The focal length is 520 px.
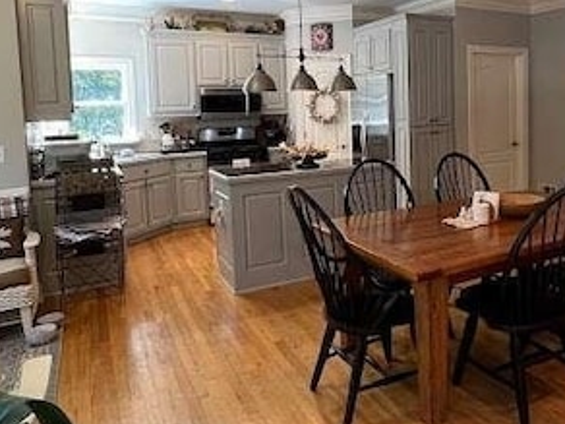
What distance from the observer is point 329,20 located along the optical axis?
244 inches

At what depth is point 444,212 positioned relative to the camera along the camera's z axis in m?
3.08

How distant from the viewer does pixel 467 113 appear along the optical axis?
5.25 metres

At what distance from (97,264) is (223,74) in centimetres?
298

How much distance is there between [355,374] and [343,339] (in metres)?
0.73

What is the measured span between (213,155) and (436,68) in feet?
9.90

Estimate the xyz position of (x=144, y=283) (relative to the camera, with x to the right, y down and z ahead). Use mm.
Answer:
(-1066, 555, 4816)

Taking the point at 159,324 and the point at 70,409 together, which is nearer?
the point at 70,409

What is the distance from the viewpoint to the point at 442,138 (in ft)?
17.1

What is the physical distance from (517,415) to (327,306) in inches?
39.5

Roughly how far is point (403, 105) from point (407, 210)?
2163mm

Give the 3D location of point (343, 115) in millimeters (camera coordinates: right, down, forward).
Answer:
(806, -1228, 6477)

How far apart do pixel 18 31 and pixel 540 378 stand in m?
4.10

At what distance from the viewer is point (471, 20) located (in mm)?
5117

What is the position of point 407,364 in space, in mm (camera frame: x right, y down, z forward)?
(714, 831, 2924)

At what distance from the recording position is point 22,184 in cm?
424

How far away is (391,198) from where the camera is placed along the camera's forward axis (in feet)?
14.8

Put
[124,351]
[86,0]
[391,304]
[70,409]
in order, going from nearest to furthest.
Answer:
[391,304] → [70,409] → [124,351] → [86,0]

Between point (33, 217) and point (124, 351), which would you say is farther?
point (33, 217)

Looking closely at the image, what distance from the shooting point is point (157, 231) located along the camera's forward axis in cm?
645

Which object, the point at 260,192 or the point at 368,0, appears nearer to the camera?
the point at 260,192

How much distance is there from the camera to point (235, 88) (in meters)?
6.84

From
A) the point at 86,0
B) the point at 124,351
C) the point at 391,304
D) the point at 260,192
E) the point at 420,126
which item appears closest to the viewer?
the point at 391,304
